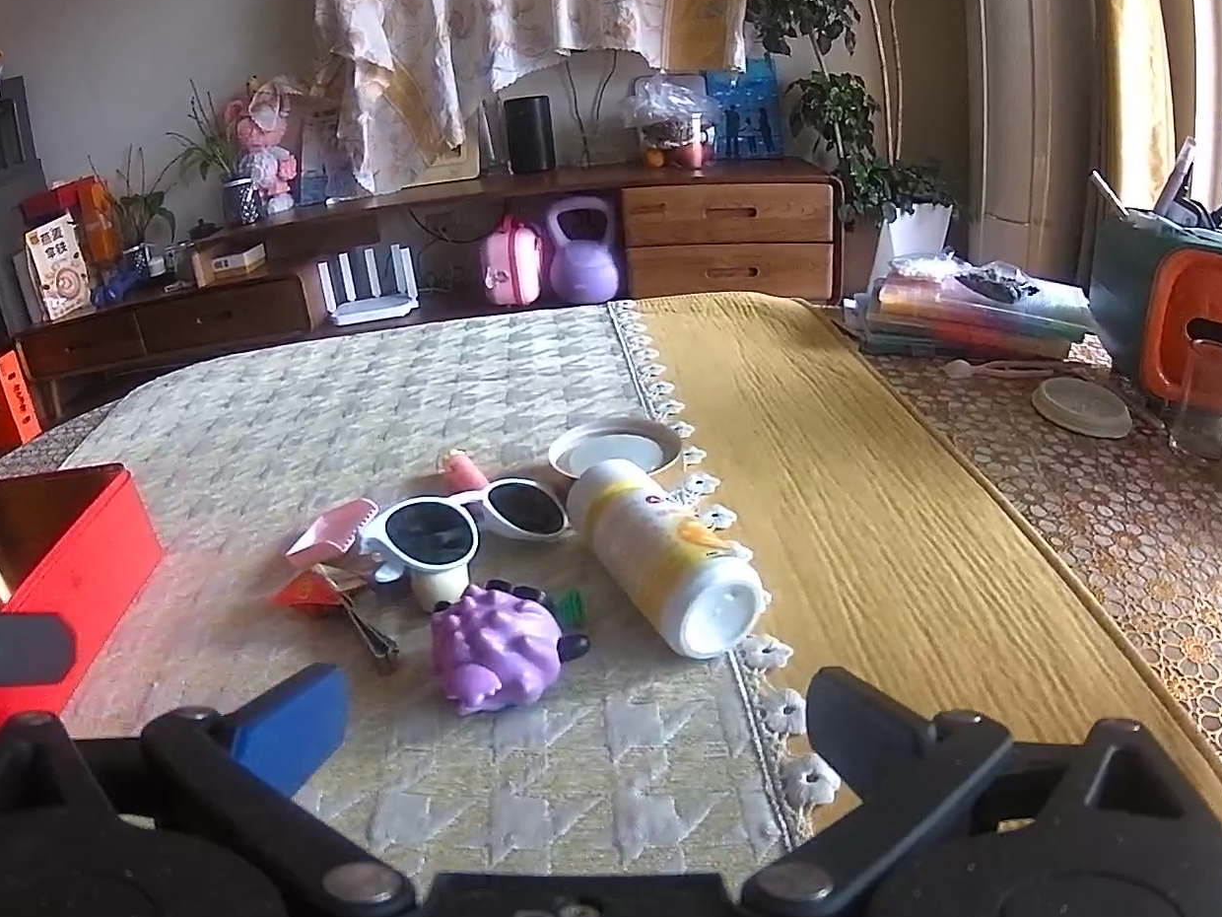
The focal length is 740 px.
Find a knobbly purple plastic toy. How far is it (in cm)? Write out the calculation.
Pixel: (500, 648)
Edge pixels: (454, 603), (541, 694)
Apparent span = sqrt((541 - 454)^2 + (694 - 603)^2) = 126 px
Actual span: about 4.7 cm
Distance from the camera = focal length * actual span / apparent span = 740 * 4.7 / 126 = 27.6 cm
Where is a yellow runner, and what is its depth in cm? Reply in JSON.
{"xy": [900, 573], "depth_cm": 32.9}
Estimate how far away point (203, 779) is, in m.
0.069
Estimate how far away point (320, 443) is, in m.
0.510
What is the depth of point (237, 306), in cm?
177.3
